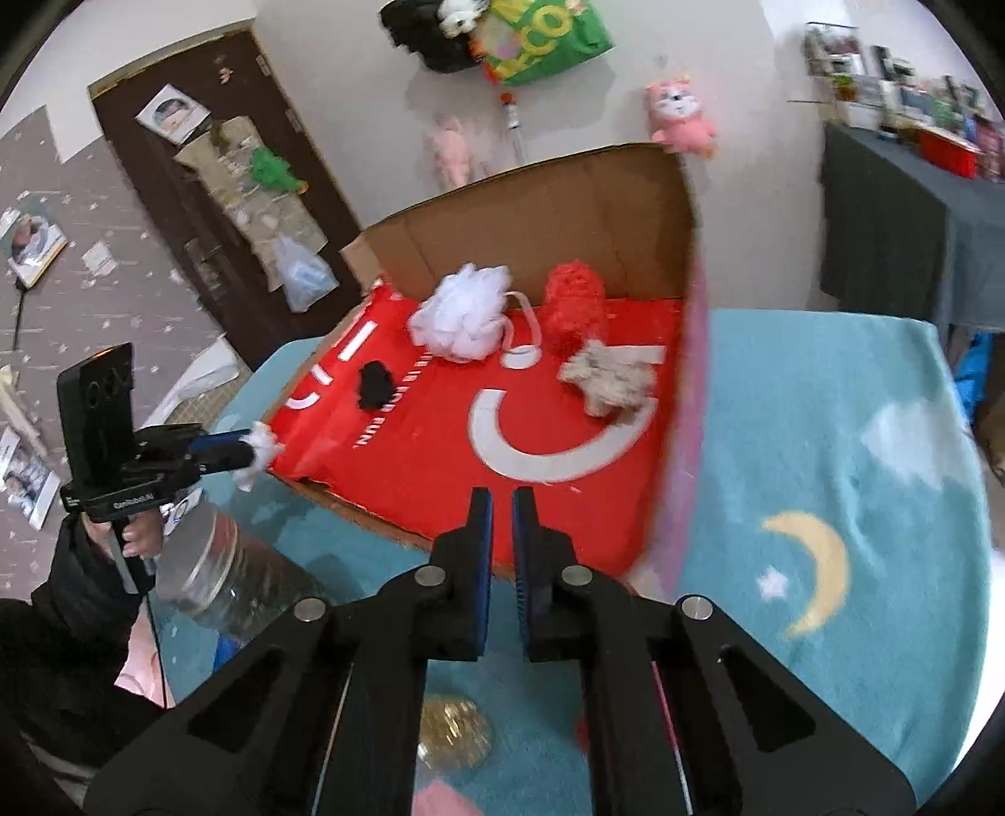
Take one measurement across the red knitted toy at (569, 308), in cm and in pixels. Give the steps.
Real span: about 4.8 cm
Endpoints: (542, 311), (604, 306)
Span in the image = sqrt((604 - 542)^2 + (311 - 306)^2) = 62 px
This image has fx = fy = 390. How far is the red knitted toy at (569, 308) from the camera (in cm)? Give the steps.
Distance = focal length * real span / span in the image = 390 * 4.8 / 62 = 30.2 cm
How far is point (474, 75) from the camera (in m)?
0.90
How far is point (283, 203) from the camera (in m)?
1.23
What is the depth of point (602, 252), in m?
0.30
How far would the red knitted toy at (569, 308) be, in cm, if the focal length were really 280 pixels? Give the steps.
Distance = focal length * real span / span in the image = 280 * 4.8 / 62 = 21.7 cm
